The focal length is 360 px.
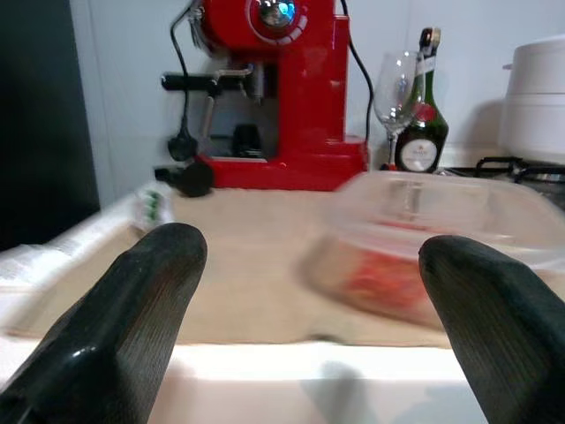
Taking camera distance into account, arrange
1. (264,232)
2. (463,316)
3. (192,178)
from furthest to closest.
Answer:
(192,178)
(264,232)
(463,316)

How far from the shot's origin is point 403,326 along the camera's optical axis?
211 mm

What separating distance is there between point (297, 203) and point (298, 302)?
0.232 m

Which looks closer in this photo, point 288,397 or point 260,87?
point 288,397

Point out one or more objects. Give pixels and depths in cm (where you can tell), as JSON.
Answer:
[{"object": "dark green bottle", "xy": [422, 115], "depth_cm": 58.2}, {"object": "wine glass", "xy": [395, 88]}]

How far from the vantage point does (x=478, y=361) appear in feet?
0.256

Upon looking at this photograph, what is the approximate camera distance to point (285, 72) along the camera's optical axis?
1.573 feet

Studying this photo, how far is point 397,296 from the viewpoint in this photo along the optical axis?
220 mm

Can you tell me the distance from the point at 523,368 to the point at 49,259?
303mm

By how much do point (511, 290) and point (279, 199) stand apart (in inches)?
16.01

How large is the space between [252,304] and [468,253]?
0.556 ft

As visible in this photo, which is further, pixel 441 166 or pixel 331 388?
pixel 441 166

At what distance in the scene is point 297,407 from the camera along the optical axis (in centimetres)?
17.8

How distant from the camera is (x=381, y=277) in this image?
229mm

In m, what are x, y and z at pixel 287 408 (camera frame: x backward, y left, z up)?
(-0.178, -0.001, -0.097)

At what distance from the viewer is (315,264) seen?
0.932ft

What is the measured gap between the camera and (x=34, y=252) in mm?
281

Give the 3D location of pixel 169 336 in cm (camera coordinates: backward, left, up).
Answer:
(-8.1, 2.6, -2.8)
